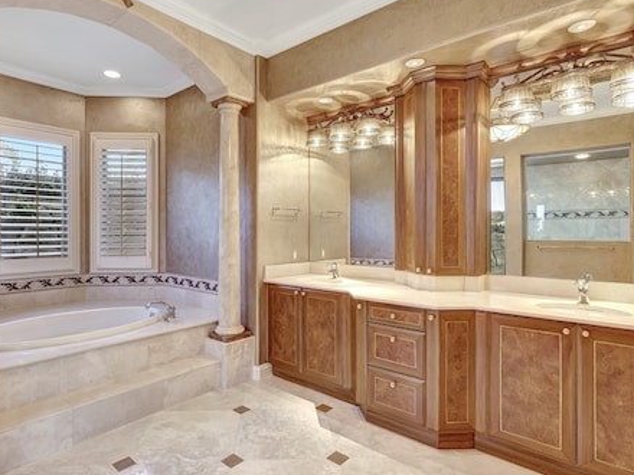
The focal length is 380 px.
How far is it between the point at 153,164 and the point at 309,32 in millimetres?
2387

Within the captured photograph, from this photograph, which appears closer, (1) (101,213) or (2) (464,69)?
(2) (464,69)

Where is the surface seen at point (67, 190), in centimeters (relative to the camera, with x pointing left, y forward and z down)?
(284, 405, -53)

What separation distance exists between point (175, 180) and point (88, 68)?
4.56ft

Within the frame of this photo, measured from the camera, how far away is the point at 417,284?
2.93 metres

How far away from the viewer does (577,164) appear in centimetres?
267

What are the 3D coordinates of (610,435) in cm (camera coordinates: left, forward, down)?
(-143, 195, 98)

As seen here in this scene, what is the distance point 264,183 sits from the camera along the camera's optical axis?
11.2 feet

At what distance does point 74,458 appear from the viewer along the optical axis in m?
2.12

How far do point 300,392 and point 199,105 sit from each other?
3.14 metres

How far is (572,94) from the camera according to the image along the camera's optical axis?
2378mm

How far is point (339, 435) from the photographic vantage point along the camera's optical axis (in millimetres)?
2506

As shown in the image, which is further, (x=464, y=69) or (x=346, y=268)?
(x=346, y=268)

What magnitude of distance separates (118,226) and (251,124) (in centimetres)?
213

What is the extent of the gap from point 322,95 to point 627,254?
8.09ft

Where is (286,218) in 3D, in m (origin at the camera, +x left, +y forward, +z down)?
(0.31, 3.64, -0.19)

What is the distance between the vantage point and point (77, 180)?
13.5 ft

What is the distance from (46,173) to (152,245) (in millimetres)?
1341

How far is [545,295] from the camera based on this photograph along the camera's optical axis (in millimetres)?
2687

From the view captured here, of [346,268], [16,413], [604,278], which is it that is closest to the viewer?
[16,413]

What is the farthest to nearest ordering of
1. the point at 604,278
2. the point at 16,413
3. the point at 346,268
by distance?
the point at 346,268 > the point at 604,278 > the point at 16,413

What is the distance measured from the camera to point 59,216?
400 cm

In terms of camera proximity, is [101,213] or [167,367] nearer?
[167,367]
